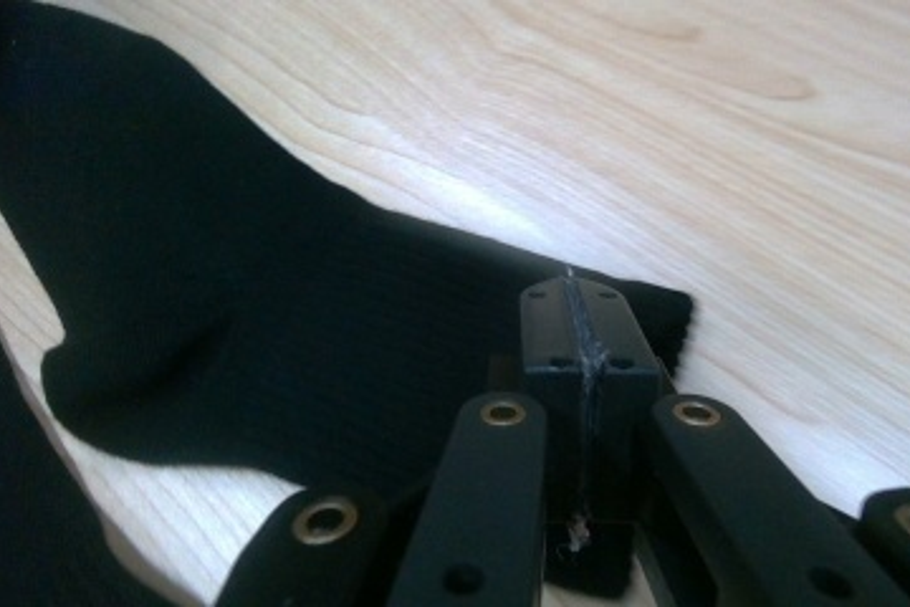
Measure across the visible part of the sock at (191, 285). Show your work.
Actual size ≈ 9.7 cm
Edges: (102, 449), (269, 143)
Apparent size = sqrt((269 - 102)^2 + (449 - 143)^2) = 349 px
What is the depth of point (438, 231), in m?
0.154
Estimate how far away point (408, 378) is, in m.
0.120
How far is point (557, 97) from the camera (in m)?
0.175
